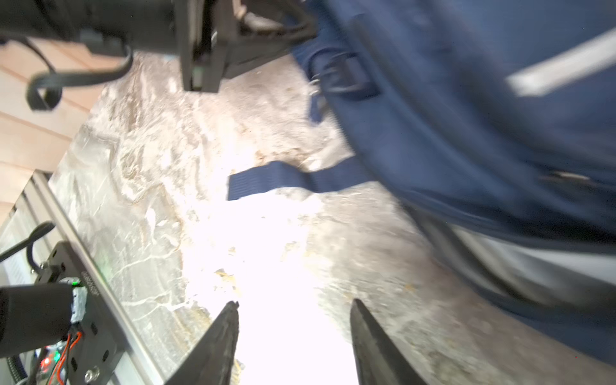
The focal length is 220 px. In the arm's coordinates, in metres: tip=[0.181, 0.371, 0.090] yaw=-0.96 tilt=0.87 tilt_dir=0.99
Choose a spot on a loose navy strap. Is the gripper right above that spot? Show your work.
Loose navy strap: at (266, 180)
Spot straight below the gripper: (332, 291)
Offset right in the image ≈ -0.056 m
Offset up in the image ≈ 0.091 m
Image right, in the arm's axes = (cos(yaw), sin(yaw)) = (cos(-0.96), sin(-0.96)) = (0.574, -0.819)
Image up, in the arm's axes = (-sin(yaw), cos(yaw)) = (0.819, 0.574)
Move = offset right * image right + offset up * image up = -0.056 * (0.574, -0.819) + 0.091 * (0.819, 0.574) = (0.042, 0.098) m
New position = tip + move = (0.181, 0.371) + (0.042, 0.098) = (0.223, 0.469) m
Length of the move = sqrt(0.042^2 + 0.098^2) = 0.107 m
Lined up (within 0.02 m)? 0.107 >= 0.02, so no
